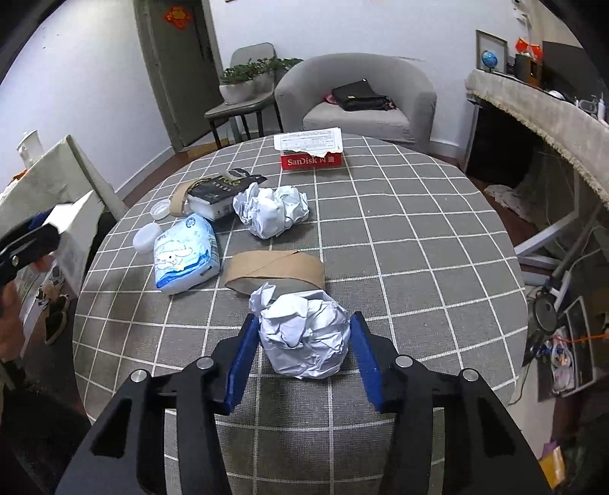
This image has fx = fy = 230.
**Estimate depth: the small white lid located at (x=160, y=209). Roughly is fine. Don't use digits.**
ten inches

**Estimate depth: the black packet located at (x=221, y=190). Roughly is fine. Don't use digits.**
eight inches

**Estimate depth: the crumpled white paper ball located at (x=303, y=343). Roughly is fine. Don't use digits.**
four inches

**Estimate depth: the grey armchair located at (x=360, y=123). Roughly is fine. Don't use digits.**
thirty-four inches

